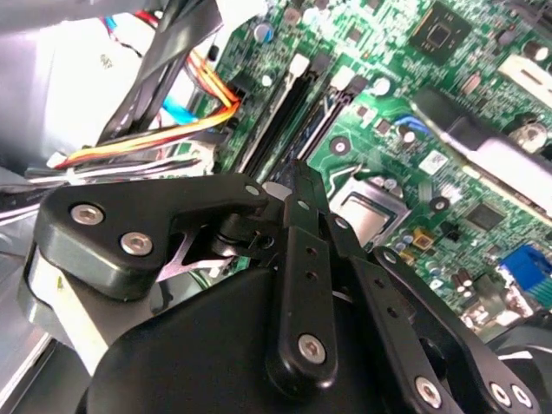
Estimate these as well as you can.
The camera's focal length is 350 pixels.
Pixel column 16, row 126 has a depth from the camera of 22 cm.
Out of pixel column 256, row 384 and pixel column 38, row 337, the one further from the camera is pixel column 38, row 337.
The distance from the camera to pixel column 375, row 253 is 12 cm.
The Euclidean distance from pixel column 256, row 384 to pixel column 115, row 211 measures 5 cm.
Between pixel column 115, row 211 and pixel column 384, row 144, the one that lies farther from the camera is pixel column 384, row 144.
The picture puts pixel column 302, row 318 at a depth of 7 cm.
